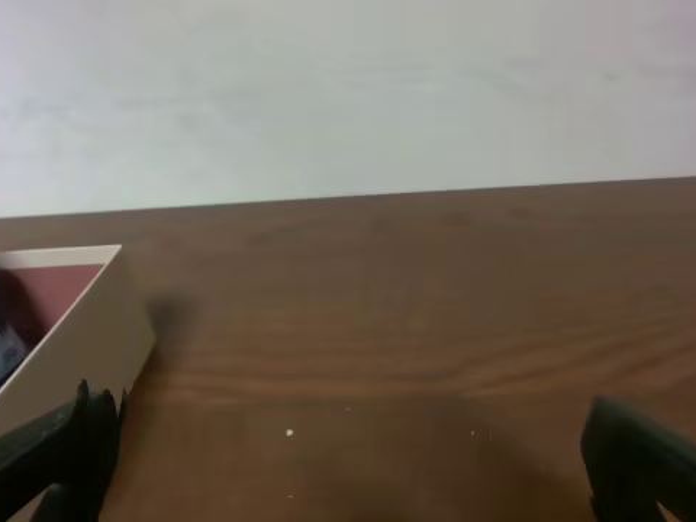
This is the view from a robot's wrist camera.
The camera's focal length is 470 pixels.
(1) Compare the depth of the pale wall seen at column 354, row 87 and the surface at column 181, row 470; which is closer to the camera?
Solution: the surface at column 181, row 470
(2) What's the depth of the surface at column 367, row 125 in this frame? A rough figure will do.
Solution: 0.57 m
(3) What is the depth value of the surface at column 321, row 160? A rough figure will do.
Solution: 0.59 m
(4) Find the depth of the surface at column 13, row 73. A rough figure will do.
Solution: 0.54 m
(5) Tell me how far into the scene the surface at column 672, row 35 sits, measured from the camera. A rough figure will do.
Solution: 0.51 m
